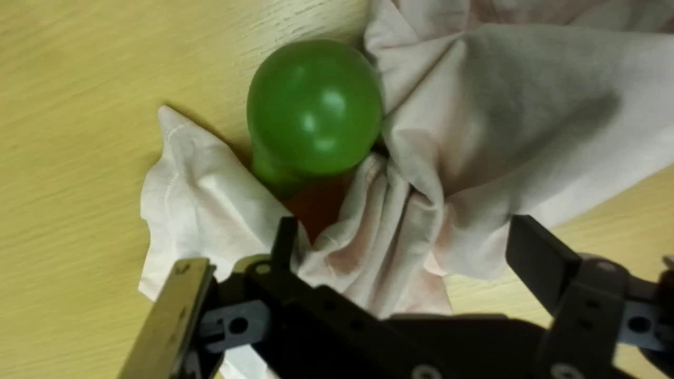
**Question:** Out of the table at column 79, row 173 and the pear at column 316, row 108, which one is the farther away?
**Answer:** table

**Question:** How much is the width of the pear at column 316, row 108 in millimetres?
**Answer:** 62

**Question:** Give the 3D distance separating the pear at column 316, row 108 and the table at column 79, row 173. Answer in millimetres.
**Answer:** 192

